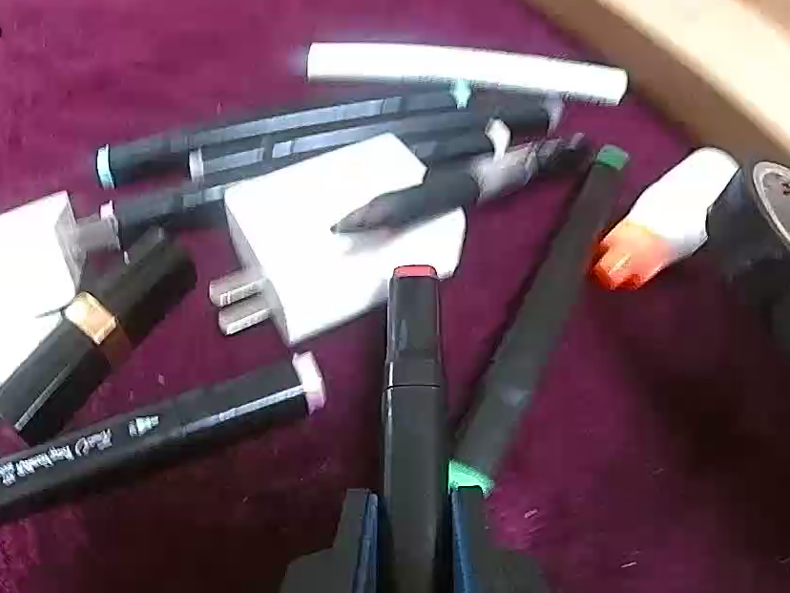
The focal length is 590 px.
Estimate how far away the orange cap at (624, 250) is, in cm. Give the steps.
True size ≈ 2.0 cm
Edges: (609, 232), (649, 279)
Apparent size = √((649 - 609)² + (279 - 232)²) = 62 px
Distance = focal length · true size / apparent size = 590 · 2.0 / 62 = 19.0 cm
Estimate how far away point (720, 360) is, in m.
0.172
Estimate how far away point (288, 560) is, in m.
0.132
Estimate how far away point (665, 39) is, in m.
0.224
